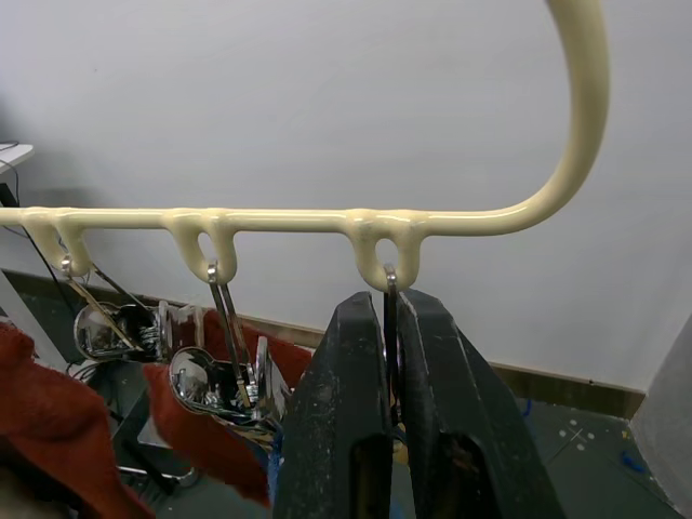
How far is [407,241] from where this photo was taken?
0.10m

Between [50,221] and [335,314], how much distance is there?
90 mm

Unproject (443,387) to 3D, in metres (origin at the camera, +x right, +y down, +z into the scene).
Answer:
(0.015, 0.020, 0.065)

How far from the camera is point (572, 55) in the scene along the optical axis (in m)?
0.07

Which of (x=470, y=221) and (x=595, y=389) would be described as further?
(x=595, y=389)

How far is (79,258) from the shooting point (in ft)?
0.40

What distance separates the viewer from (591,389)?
3.035ft

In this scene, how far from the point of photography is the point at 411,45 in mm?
646

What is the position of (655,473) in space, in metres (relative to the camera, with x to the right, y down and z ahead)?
(0.611, 0.428, 0.832)

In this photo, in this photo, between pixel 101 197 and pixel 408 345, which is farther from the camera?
pixel 101 197

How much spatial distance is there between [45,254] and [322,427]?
0.363 ft

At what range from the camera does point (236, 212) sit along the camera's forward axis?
0.353ft

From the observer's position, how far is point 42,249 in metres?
0.12

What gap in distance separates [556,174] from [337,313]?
5.2 centimetres

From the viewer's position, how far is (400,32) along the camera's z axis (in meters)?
0.64

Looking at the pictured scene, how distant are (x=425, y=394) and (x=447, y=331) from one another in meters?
0.01

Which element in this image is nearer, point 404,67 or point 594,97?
point 594,97
